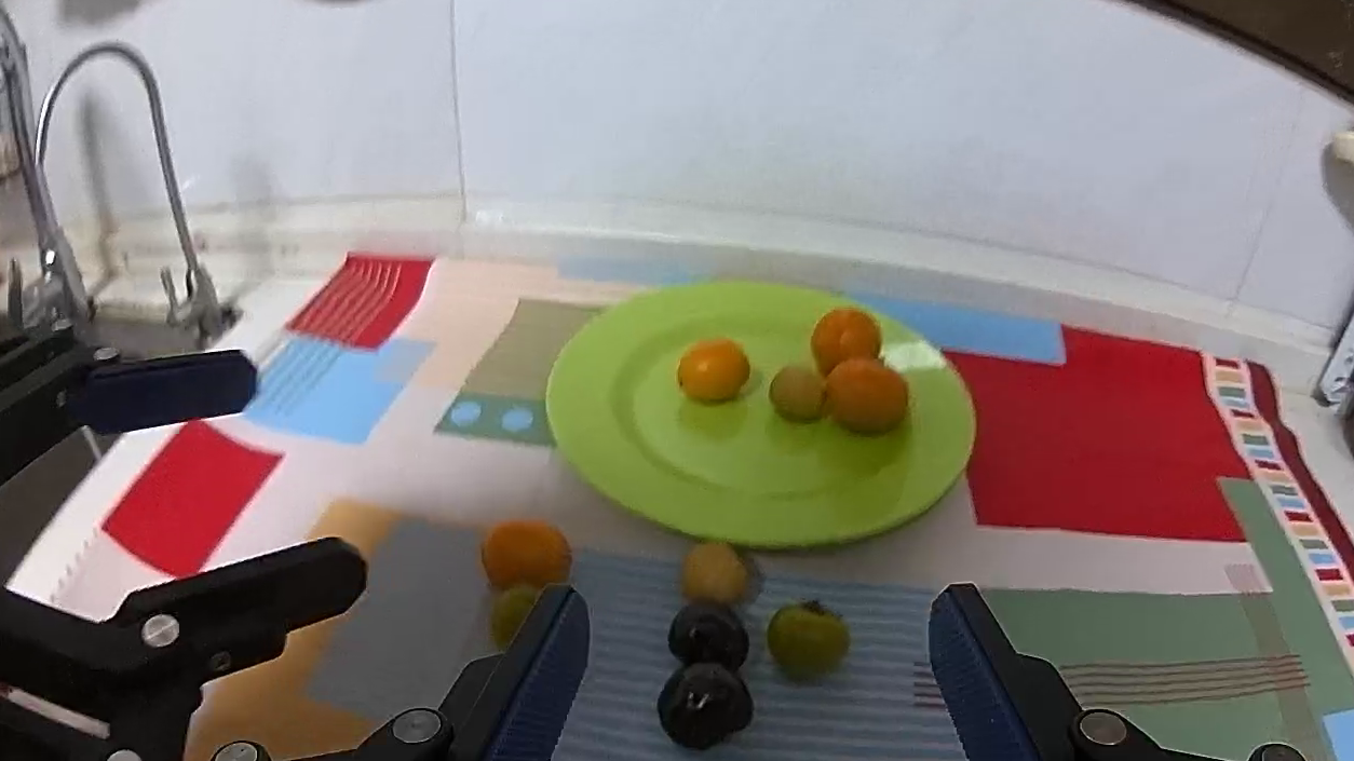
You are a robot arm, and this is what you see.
shallower of the green fruit seen at (806,636) and the small pale fruit seen at (800,392):
green fruit
shallower of the green plate seen at (740,475) and the sink tap seen at (200,310):
green plate
the green fruit seen at (806,636) width, estimated (m):
0.029
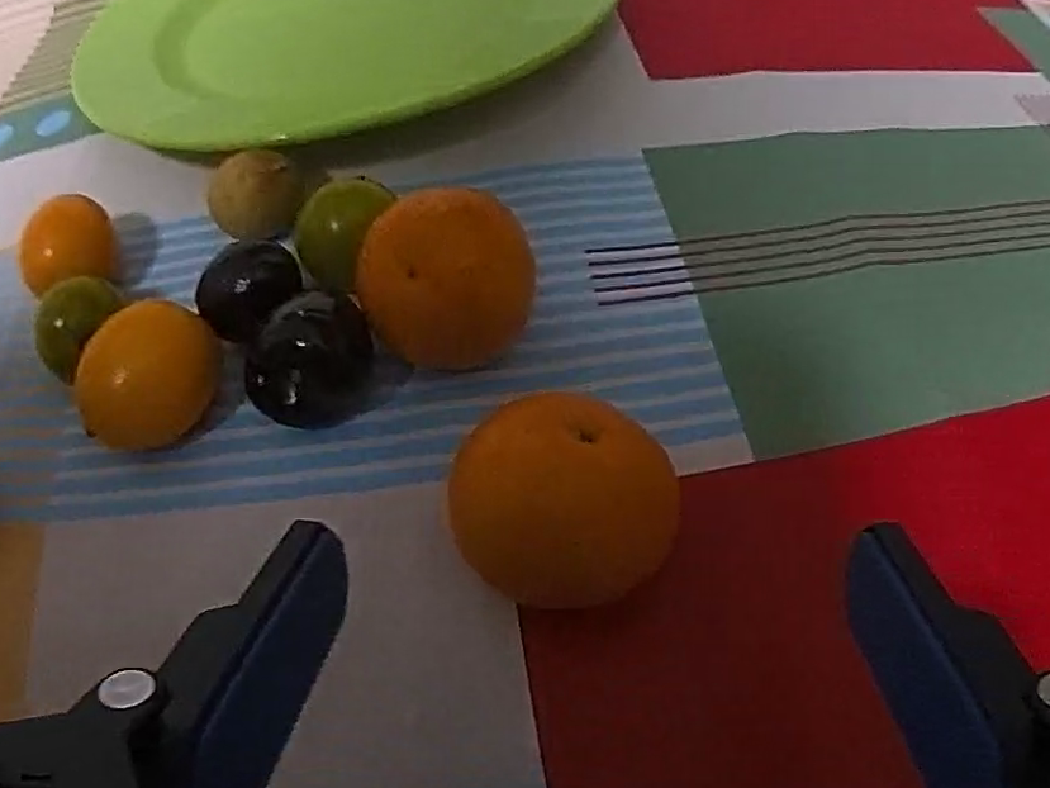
shallower of the small fruit seen at (151,361) and the green plate seen at (347,13):
small fruit
the orange seen at (566,498) width, estimated (m):
0.041
